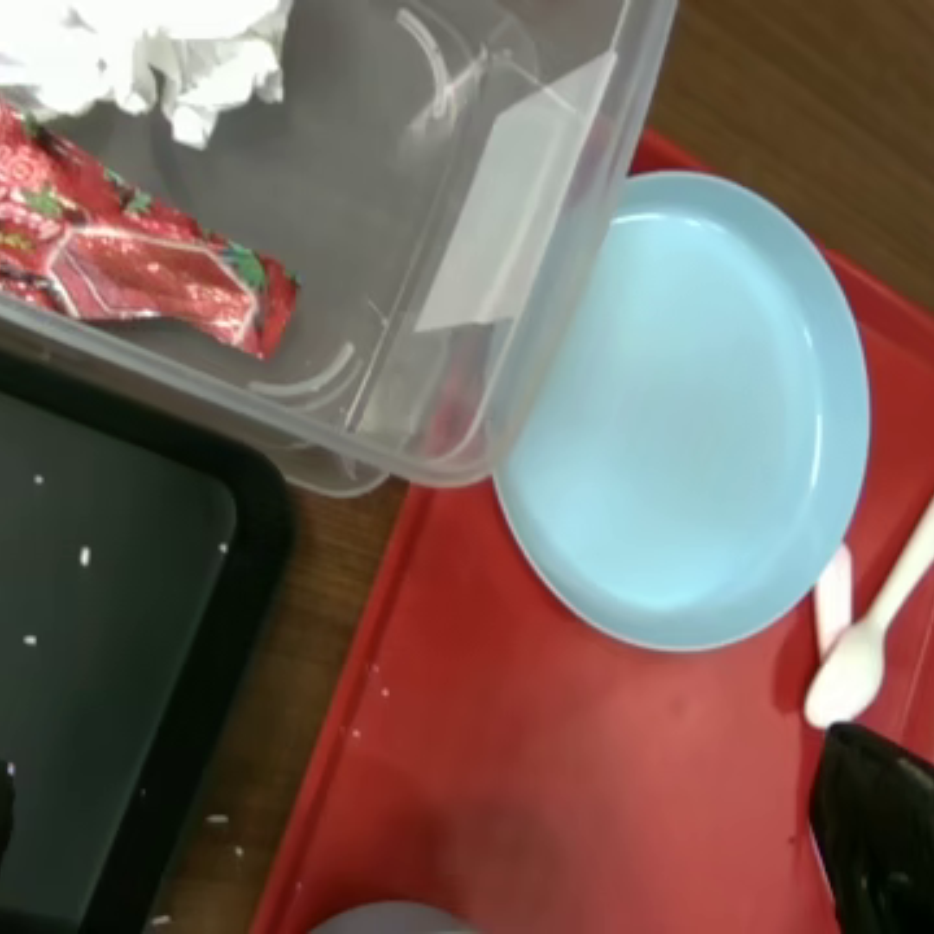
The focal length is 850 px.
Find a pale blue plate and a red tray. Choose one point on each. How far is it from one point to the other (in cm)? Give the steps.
Pale blue plate: pixel (683, 470), depth ~ 34.5 cm
Red tray: pixel (561, 774), depth ~ 32.7 cm
Offset across the image ~ 12.9 cm
Depth offset = 34.5 - 32.7 = 1.8 cm
Distance = sqrt(offset across the image**2 + depth offset**2) = sqrt(12.9**2 + 1.8**2) = 13.0 cm
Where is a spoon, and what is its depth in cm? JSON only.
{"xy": [844, 686], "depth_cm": 36.4}
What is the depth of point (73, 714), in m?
0.26
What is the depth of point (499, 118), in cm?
28.5
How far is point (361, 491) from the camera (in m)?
0.29
